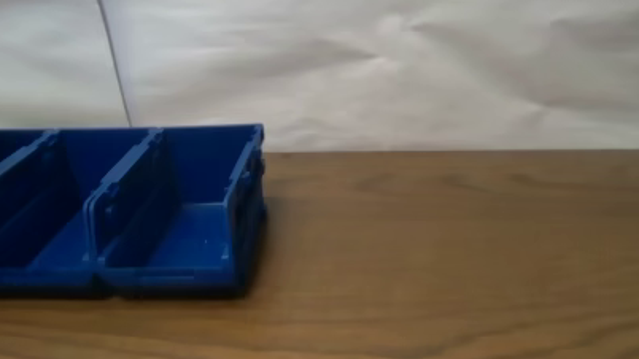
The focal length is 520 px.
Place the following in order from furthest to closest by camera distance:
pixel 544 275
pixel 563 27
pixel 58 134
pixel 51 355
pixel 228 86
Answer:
pixel 228 86 > pixel 563 27 > pixel 58 134 > pixel 544 275 > pixel 51 355

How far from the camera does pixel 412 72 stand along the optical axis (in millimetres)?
559

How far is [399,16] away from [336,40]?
6.9cm

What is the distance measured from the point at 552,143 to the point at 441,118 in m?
0.131

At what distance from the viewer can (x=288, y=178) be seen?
0.558 metres

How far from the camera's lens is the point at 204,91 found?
1.934 ft

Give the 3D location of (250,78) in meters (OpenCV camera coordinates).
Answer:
(-0.074, -0.108, 0.578)

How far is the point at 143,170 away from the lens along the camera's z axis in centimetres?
42.9

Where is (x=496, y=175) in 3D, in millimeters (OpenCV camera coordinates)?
(185, -4, 537)

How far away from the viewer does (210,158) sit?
482mm

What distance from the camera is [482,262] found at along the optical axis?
15.87 inches

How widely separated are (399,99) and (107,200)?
32.6 centimetres

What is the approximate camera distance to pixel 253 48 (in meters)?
0.564

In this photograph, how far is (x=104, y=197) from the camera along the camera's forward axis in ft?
1.226

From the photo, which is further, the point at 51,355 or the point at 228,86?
the point at 228,86

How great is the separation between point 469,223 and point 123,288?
289mm

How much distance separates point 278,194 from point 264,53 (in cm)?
15.4

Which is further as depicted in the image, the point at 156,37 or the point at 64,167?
the point at 156,37

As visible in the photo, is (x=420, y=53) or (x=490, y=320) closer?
(x=490, y=320)

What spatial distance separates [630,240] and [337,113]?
1.040ft

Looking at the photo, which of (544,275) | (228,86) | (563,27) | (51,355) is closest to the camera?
(51,355)

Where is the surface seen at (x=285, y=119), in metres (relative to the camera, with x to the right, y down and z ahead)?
(-0.037, -0.066, 0.595)

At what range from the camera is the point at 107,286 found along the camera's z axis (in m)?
0.373
